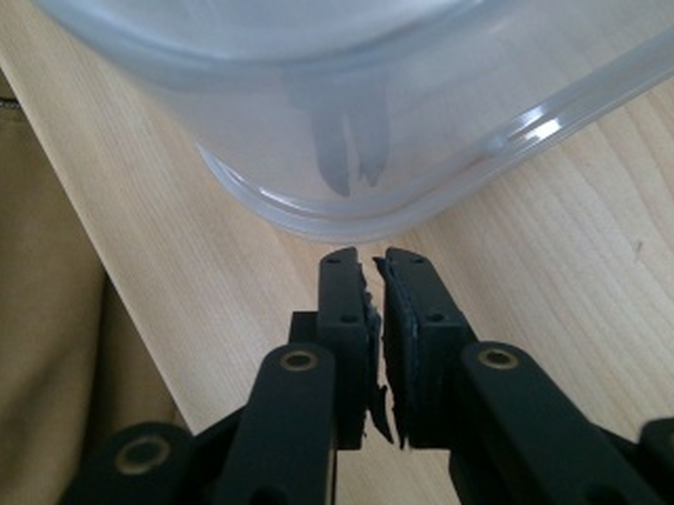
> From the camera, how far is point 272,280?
21.6 centimetres
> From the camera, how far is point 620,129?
20.5 centimetres
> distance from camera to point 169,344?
21.8 centimetres
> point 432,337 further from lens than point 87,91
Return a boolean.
false
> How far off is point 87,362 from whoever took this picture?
23.0 centimetres
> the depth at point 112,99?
22.6 centimetres
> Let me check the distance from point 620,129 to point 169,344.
23.0 centimetres
